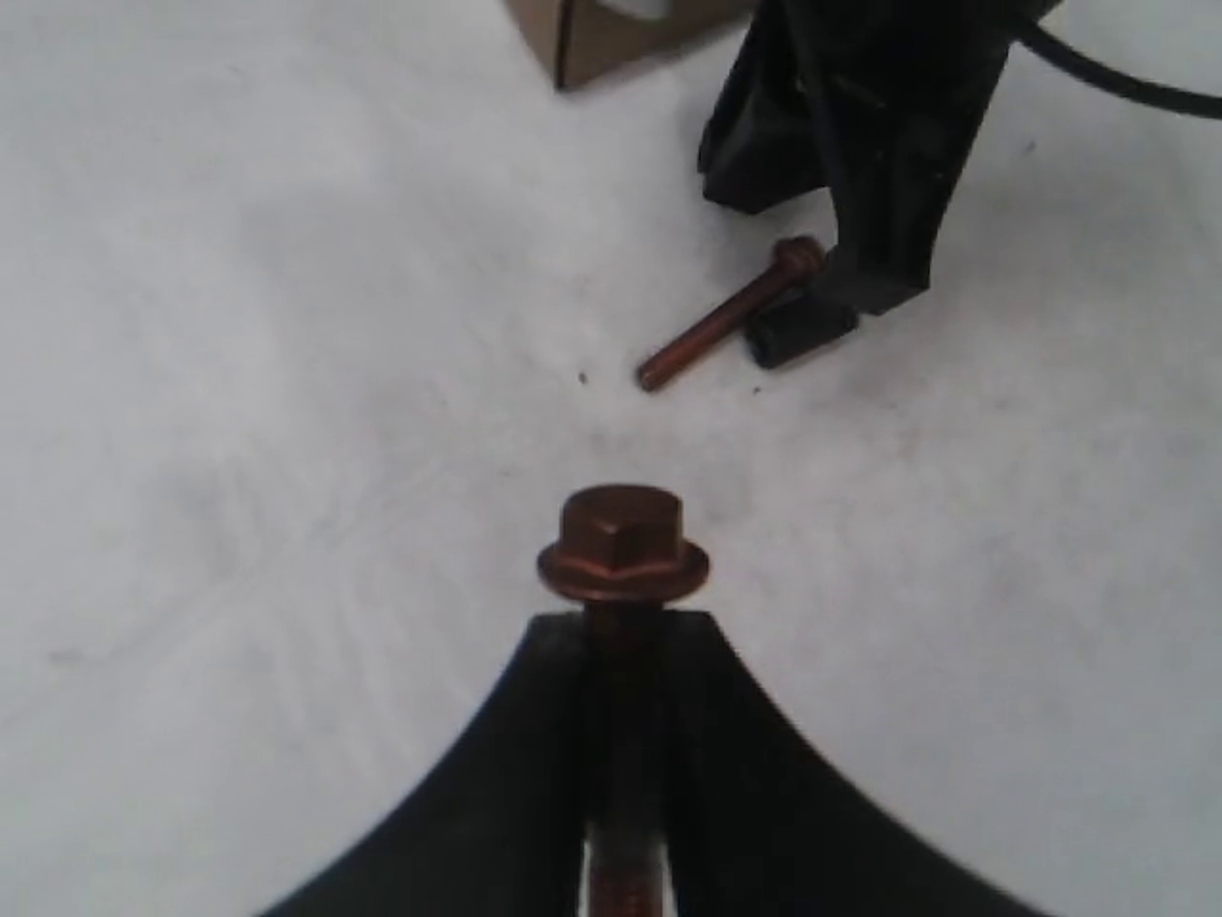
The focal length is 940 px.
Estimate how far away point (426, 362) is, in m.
0.293
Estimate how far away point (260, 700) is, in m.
0.259
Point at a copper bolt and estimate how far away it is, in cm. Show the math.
Pixel: (799, 258)
Endpoints: (636, 377), (817, 243)
Size in the image = sqrt((817 - 636)**2 + (377 - 243)**2) = 225 px
Actual size ~ 7.5 cm
Distance = focal length * actual size / size in the image = 940 * 7.5 / 225 = 31.3 cm
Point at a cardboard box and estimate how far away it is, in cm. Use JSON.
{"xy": [583, 39], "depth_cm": 30.5}
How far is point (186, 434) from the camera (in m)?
0.278
